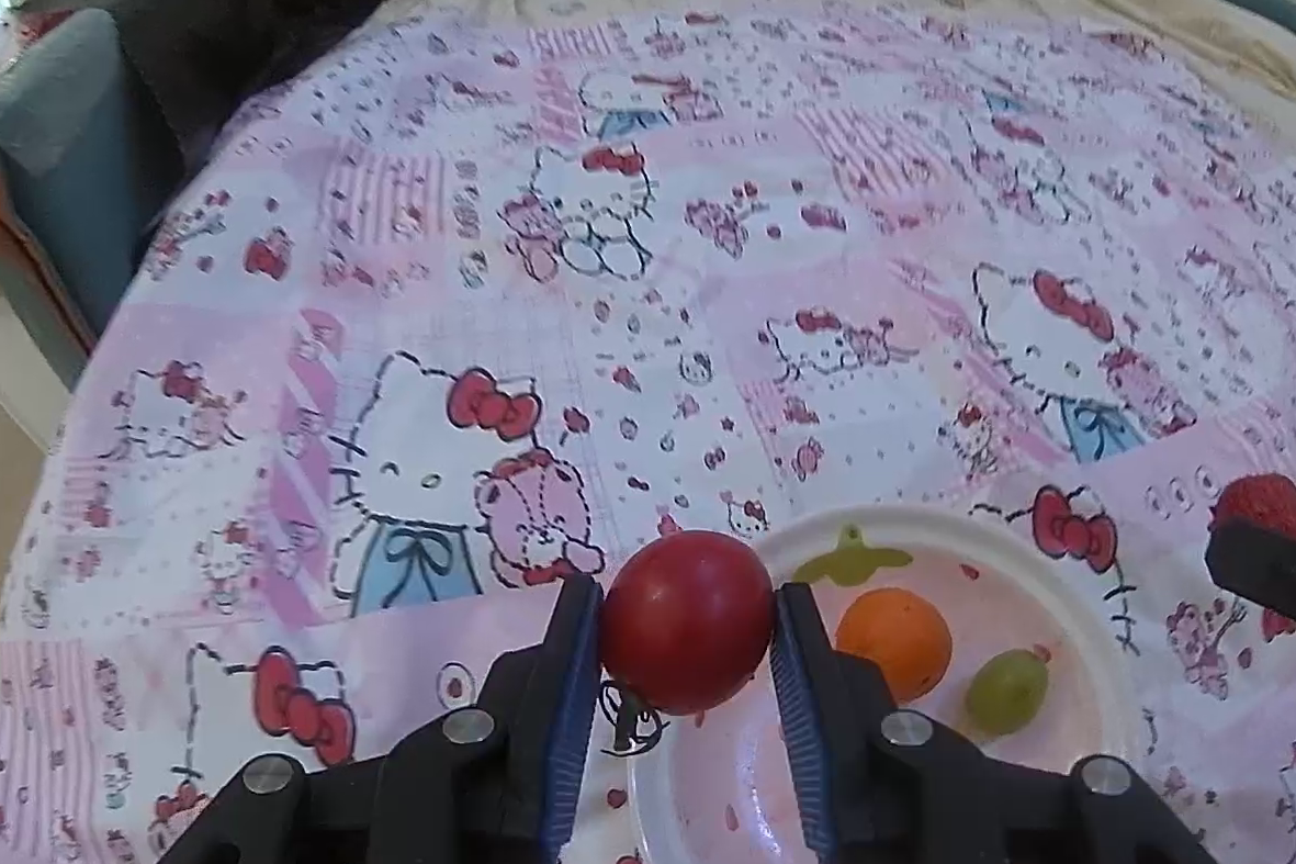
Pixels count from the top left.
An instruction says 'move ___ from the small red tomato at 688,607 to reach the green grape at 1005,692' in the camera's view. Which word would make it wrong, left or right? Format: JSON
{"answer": "left"}
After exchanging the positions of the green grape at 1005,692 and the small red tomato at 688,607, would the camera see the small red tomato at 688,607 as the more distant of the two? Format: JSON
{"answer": "yes"}
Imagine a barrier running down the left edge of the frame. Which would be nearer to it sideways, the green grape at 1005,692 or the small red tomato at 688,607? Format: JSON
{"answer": "the small red tomato"}
